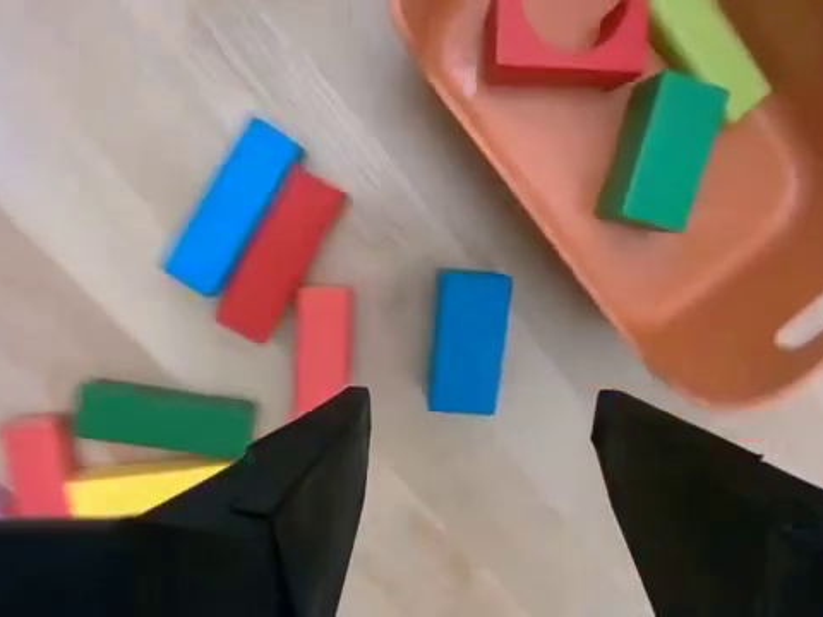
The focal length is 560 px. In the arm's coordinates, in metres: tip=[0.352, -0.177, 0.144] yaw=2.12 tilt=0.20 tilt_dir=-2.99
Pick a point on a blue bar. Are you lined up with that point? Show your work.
Blue bar: at (470, 340)
Going straight down, the gripper lands at: (437, 304)
Gap right in the image ≈ 0.014 m
Gap up in the image ≈ -0.016 m
Image right, in the arm's axes = (cos(yaw), sin(yaw)) = (cos(2.12), sin(2.12)) = (-0.522, 0.853)
Image up, in the arm's axes = (-sin(yaw), cos(yaw)) = (-0.853, -0.522)
Move = gap right · image right + gap up · image up = 0.014 · (-0.522, 0.853) + (-0.016) · (-0.853, -0.522) = (0.006, 0.020) m
Goal = tip + move = (0.352, -0.177) + (0.006, 0.020) = (0.358, -0.157) m
Distance to move = √(0.006² + 0.020²) = 0.021 m
Lined up (within 0.02 m)? 0.021 ≥ 0.02, so no
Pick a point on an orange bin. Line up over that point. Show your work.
Orange bin: at (708, 257)
Going straight down, the gripper lands at: (437, 304)
Gap right in the image ≈ 0.132 m
Gap up in the image ≈ 0.018 m
Image right, in the arm's axes = (cos(yaw), sin(yaw)) = (cos(2.12), sin(2.12)) = (-0.522, 0.853)
Image up, in the arm's axes = (-sin(yaw), cos(yaw)) = (-0.853, -0.522)
Move = gap right · image right + gap up · image up = 0.132 · (-0.522, 0.853) + 0.018 · (-0.853, -0.522) = (-0.084, 0.103) m
Goal = tip + move = (0.352, -0.177) + (-0.084, 0.103) = (0.268, -0.074) m
Distance to move = √((-0.084)² + 0.103²) = 0.133 m
Lined up before the move (within 0.02 m)? 0.133 ≥ 0.02, so no
